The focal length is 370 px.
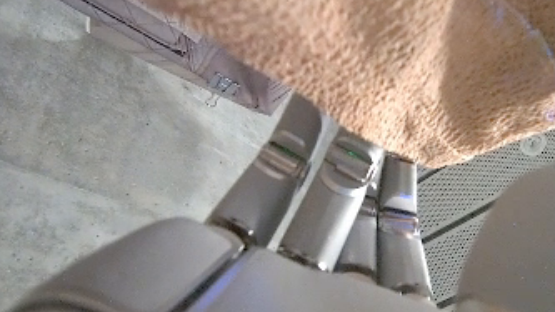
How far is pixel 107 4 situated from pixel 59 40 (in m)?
0.154

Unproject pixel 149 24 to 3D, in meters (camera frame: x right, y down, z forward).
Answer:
(-0.196, -0.197, 0.714)

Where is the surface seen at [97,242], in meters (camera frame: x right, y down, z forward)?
(-0.253, 0.123, 0.638)

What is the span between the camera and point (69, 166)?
26.61 inches

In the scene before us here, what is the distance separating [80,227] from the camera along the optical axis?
634 millimetres

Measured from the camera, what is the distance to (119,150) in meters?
0.748

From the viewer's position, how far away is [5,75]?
0.688 metres

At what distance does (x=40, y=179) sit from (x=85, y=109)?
0.501 feet

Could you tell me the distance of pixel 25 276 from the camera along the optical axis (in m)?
0.557

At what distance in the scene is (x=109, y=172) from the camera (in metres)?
0.714

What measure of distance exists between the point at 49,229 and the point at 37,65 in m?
0.265

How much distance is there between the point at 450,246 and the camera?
3.430ft

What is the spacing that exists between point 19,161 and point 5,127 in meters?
0.049

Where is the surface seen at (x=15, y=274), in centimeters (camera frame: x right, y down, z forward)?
(-30.6, 13.9, 55.2)

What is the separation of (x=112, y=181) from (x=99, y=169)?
0.025 meters

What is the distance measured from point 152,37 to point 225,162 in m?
0.293

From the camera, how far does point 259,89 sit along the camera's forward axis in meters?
0.812

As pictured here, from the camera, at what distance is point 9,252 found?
1.843ft
